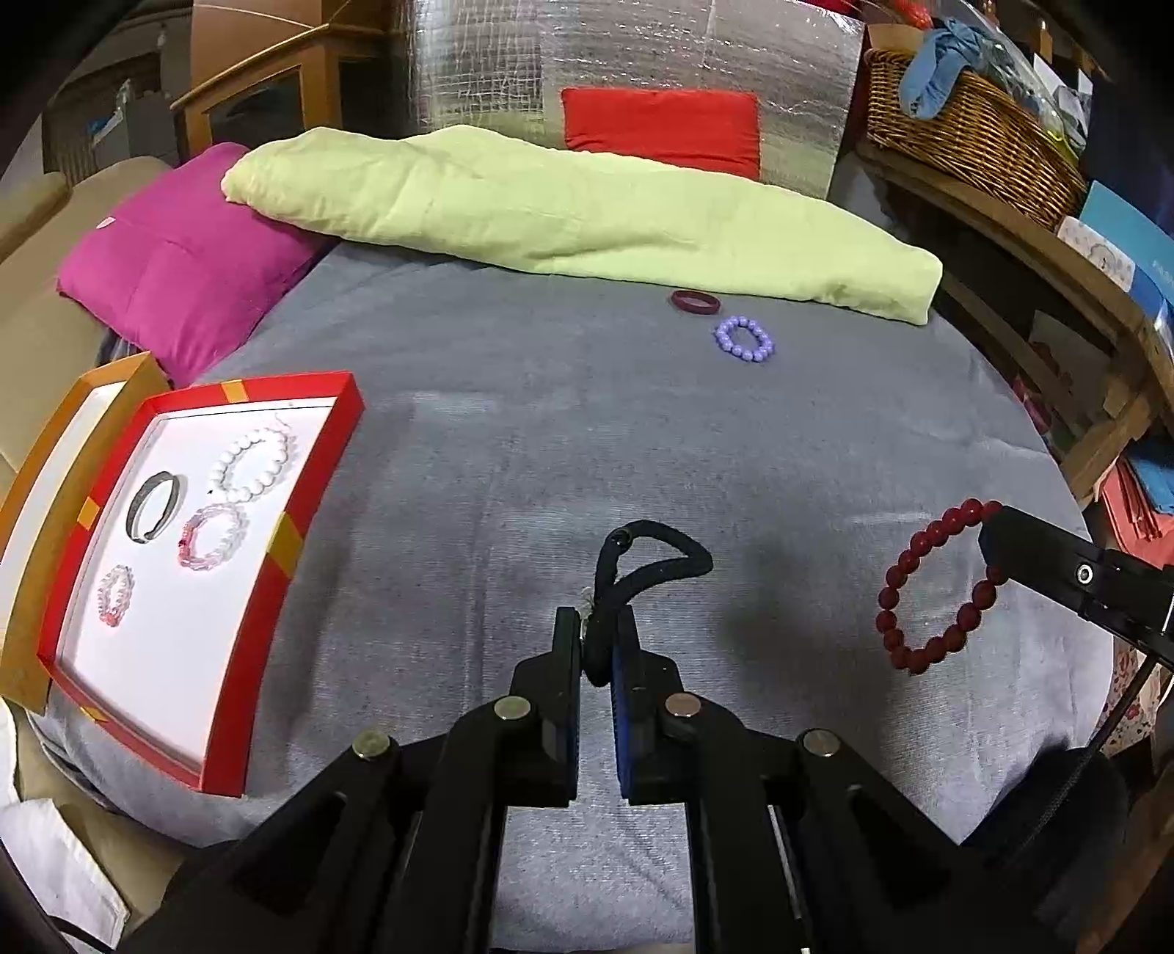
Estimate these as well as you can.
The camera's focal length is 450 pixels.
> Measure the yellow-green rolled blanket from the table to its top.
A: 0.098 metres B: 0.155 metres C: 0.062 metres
B: 0.155 metres
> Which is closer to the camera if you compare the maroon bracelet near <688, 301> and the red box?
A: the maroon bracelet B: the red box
B: the red box
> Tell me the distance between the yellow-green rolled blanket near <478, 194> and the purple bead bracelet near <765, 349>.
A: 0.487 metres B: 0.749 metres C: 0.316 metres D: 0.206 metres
C: 0.316 metres
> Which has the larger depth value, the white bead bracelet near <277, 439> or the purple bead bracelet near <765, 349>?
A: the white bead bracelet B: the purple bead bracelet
B: the purple bead bracelet
